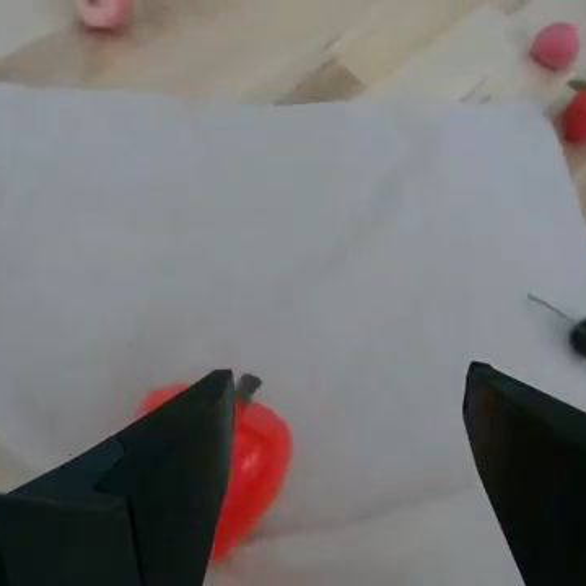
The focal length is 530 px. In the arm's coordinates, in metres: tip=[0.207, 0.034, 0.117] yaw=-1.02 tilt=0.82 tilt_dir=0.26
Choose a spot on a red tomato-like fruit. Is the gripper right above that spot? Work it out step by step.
Red tomato-like fruit: at (262, 450)
Going straight down, the gripper lands at: (256, 450)
Gap right in the image ~ 0.003 m
Gap up in the image ~ 0.001 m
Image right, in the arm's axes = (cos(yaw), sin(yaw)) = (cos(-1.02), sin(-1.02)) = (0.523, -0.852)
Image up, in the arm's axes = (-sin(yaw), cos(yaw)) = (0.852, 0.523)
Move = gap right * image right + gap up * image up = 0.003 * (0.523, -0.852) + 0.001 * (0.852, 0.523) = (0.002, -0.002) m
Goal = tip + move = (0.207, 0.034) + (0.002, -0.002) = (0.209, 0.032) m
Length of the move = sqrt(0.002**2 + (-0.002)**2) = 0.003 m
Lined up (within 0.02 m)? 0.003 < 0.02, so yes
